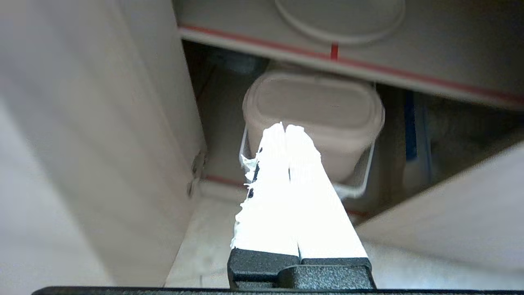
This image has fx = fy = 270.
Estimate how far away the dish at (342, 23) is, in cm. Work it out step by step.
Physical span: about 16.0 cm
Endpoints: (290, 23), (400, 23)
Span in pixels = 400 - 290 = 110 px
Depth = focal length * physical span / span in pixels = 270 * 16.0 / 110 = 39.3 cm
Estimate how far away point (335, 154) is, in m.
0.458
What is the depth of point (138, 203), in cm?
38.1
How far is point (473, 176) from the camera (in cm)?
31.9
